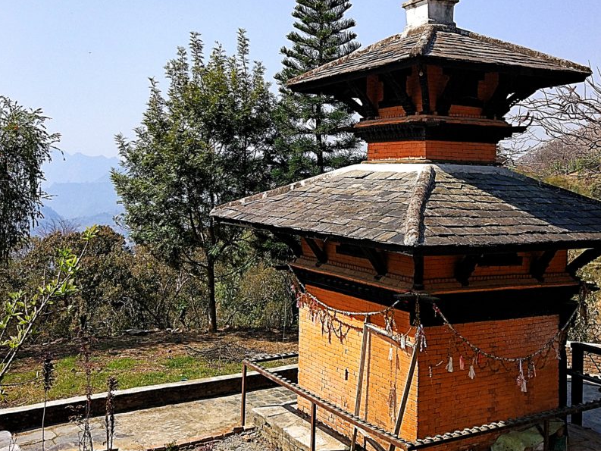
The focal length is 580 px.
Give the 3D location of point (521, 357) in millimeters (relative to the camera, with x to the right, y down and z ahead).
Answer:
(2537, 1510, 6634)

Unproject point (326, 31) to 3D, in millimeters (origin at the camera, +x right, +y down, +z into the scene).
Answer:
(762, -5724, 17112)

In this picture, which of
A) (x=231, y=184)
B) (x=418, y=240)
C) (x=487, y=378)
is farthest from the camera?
(x=231, y=184)

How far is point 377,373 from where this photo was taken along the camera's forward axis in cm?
663

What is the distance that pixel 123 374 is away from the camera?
11760 millimetres

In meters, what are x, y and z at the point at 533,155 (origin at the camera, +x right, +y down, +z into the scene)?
(7.33, -2.19, 18.04)

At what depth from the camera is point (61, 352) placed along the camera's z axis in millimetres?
13868

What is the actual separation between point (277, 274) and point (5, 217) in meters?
10.1

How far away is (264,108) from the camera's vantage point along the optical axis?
16.2 meters

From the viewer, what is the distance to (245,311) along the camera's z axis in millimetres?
23724

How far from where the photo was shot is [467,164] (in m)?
7.11

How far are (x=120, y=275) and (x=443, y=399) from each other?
50.4 feet

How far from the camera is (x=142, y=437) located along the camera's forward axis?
27.0 feet

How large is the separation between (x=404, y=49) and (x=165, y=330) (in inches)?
512

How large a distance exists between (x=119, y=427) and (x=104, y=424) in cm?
24

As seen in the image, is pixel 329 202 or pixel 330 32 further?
pixel 330 32

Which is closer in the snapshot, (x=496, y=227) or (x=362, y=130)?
(x=496, y=227)

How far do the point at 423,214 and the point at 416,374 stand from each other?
5.67 ft

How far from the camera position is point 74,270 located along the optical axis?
3.35m

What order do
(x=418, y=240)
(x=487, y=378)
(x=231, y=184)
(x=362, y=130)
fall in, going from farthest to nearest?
1. (x=231, y=184)
2. (x=362, y=130)
3. (x=487, y=378)
4. (x=418, y=240)

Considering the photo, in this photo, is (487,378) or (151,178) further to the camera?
(151,178)

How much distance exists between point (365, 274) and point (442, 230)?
1618 mm

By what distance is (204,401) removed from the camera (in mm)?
9839
